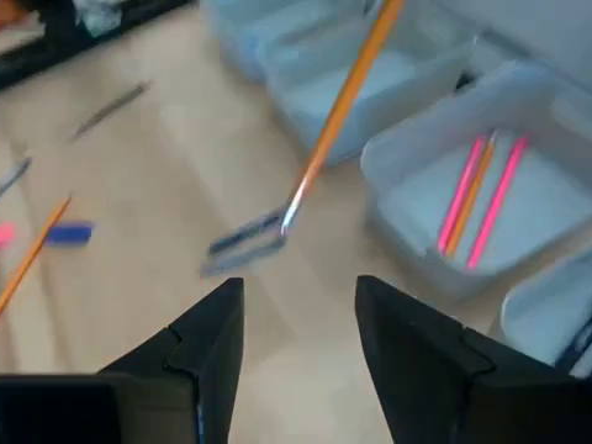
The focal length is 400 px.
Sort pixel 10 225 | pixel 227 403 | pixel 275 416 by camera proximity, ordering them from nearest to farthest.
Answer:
pixel 227 403
pixel 275 416
pixel 10 225

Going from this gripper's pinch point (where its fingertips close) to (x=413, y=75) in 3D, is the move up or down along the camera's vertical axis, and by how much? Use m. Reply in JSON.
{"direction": "up", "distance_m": 0.155}

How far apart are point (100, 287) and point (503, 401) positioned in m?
0.398

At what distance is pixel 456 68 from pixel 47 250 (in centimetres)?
46.4

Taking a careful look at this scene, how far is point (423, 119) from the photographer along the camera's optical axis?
0.352m

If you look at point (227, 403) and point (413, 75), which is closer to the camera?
point (227, 403)

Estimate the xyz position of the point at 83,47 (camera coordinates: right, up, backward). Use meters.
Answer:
(-0.334, 0.274, -0.595)

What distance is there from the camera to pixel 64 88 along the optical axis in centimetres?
55.8

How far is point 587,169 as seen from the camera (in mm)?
377

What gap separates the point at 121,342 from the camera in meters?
0.350

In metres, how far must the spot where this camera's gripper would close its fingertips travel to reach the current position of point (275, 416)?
0.242

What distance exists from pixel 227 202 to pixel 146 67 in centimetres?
28.7

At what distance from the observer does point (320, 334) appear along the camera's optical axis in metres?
0.342

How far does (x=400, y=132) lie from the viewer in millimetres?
348

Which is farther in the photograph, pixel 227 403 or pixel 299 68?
pixel 299 68

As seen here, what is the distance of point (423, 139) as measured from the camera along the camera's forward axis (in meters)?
0.374

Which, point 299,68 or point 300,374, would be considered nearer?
point 300,374

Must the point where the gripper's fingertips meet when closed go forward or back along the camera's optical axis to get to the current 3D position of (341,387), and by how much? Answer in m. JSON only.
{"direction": "forward", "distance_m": 0.209}

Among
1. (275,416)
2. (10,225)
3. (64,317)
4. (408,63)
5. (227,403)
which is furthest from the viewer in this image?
(408,63)

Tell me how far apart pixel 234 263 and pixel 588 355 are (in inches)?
11.38

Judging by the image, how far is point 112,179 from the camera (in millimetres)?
455

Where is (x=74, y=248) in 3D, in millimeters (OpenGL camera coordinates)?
(-238, -29, -408)

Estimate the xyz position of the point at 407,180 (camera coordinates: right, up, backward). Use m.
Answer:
(0.110, 0.041, -0.410)

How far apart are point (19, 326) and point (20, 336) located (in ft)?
0.036

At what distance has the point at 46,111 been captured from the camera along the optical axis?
0.533m

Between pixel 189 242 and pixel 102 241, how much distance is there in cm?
9.8

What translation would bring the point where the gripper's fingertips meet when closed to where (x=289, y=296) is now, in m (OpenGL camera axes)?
(-0.008, -0.049, -0.253)
